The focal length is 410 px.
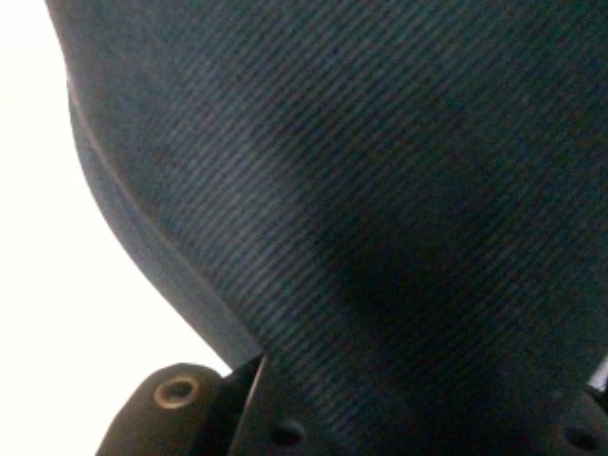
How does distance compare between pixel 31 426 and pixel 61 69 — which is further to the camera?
pixel 31 426

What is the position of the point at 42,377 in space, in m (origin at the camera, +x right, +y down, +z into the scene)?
(-0.173, 0.099, 0.285)

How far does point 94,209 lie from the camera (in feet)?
0.873

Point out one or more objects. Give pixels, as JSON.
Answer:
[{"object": "ribbed dark fabric", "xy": [405, 190]}]

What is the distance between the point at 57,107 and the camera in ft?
0.838

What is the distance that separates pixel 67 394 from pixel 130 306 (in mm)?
77

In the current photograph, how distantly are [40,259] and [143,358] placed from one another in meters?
0.090

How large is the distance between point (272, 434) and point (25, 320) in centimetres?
28.3

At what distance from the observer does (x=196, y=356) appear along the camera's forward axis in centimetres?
28.3

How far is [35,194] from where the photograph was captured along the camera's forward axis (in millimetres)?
264

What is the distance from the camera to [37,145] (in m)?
0.259

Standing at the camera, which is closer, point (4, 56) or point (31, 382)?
point (4, 56)

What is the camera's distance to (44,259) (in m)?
0.271

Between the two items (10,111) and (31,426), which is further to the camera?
(31,426)

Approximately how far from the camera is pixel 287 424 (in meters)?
0.060

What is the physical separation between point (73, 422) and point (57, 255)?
0.117 meters

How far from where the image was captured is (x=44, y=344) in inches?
11.08

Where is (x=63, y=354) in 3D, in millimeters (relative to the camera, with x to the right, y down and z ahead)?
(-158, 84, 283)
